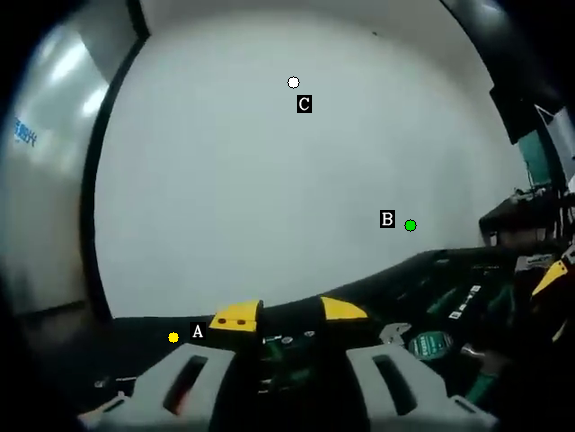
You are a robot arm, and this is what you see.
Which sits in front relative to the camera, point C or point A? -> point A
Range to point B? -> 24.5 inches
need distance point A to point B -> 31.9 inches
